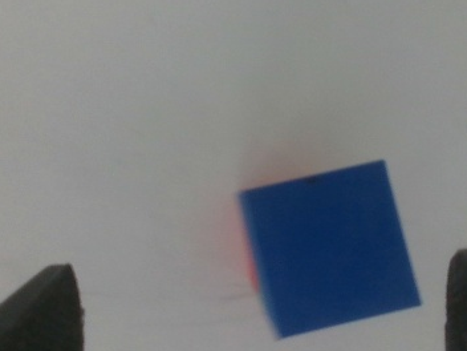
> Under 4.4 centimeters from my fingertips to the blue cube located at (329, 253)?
No
